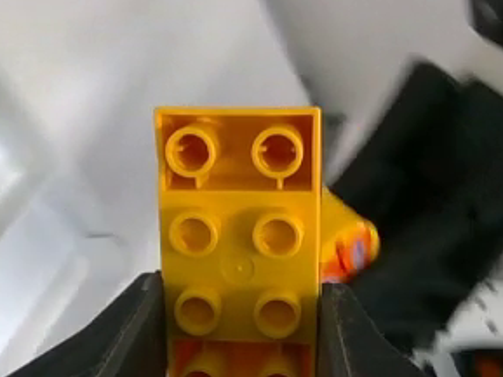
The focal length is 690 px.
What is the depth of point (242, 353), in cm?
14.1
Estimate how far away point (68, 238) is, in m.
0.439
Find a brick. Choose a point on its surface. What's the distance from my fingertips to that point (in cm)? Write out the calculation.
Where the fingertips would meet: at (231, 296), depth ≈ 14.9 cm
Brick: at (237, 252), depth ≈ 13.5 cm
Ahead = object depth − fingertip depth = 13.5 − 14.9 = -1.4 cm
Right of the fingertips ≈ 0.2 cm
Down from the fingertips ≈ -1.0 cm
Distance = √(ahead² + right² + down²) = √((-1.4)² + 0.2² + (-1.0)²) = 1.7 cm
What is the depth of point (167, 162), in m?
0.132
